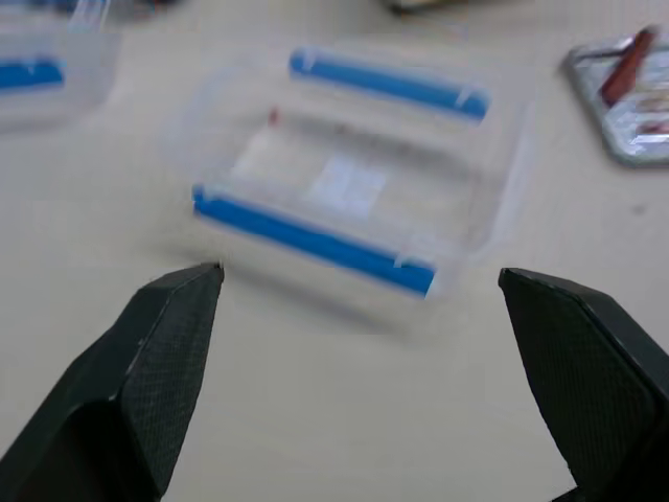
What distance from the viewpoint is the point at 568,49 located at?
347mm

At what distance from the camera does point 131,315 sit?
0.067 m

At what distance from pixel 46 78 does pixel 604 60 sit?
0.469 m

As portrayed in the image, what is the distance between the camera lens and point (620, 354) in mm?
62

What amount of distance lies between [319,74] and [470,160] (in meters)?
0.137

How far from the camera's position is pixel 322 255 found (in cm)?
23.9

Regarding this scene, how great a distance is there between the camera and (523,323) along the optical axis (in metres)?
0.091

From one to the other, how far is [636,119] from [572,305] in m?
0.306

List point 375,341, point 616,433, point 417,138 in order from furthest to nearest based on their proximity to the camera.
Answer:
point 417,138 → point 375,341 → point 616,433

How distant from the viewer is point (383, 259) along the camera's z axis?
0.223 meters

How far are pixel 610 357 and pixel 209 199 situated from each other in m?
0.241

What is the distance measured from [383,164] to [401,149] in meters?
0.020

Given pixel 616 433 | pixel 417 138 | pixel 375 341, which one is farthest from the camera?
pixel 417 138

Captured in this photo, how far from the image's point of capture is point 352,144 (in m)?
0.311

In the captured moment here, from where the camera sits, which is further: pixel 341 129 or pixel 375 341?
pixel 341 129

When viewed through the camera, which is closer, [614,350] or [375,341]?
[614,350]

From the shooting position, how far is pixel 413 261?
0.710ft

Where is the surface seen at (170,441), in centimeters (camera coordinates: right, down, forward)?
(-2.7, 3.2, 6.8)

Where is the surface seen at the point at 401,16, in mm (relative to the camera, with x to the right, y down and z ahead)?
(66, -230, 399)

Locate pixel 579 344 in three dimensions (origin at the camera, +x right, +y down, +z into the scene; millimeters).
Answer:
(42, 16, 70)

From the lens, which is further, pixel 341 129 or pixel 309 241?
pixel 341 129

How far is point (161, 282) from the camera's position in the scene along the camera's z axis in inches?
3.13

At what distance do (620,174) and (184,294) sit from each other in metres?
0.302
